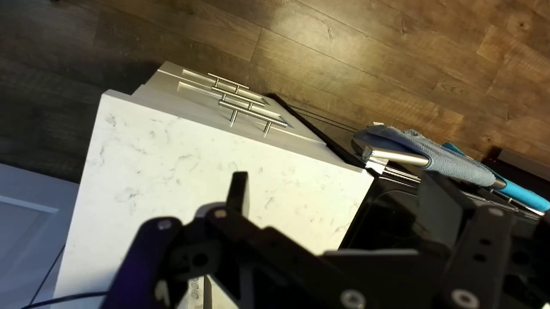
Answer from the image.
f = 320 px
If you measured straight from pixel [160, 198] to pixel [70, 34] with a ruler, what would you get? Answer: 3.6 ft.
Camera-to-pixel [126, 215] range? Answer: 1.7 ft.
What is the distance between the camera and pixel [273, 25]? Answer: 4.6 ft.
